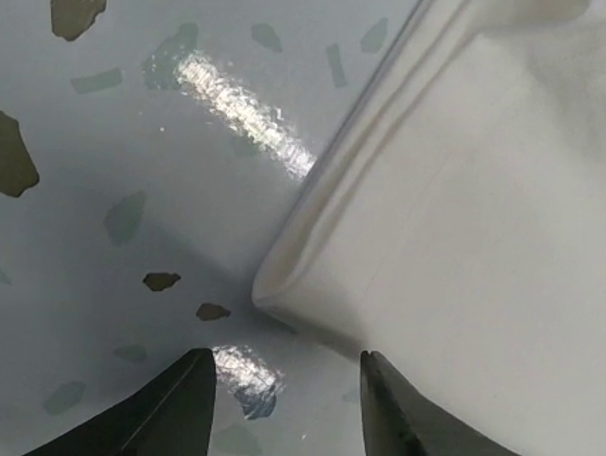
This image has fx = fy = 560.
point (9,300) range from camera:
128 mm
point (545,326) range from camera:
193 mm
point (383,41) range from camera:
146 mm
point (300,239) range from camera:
149 mm
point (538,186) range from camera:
176 mm
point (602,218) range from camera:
190 mm
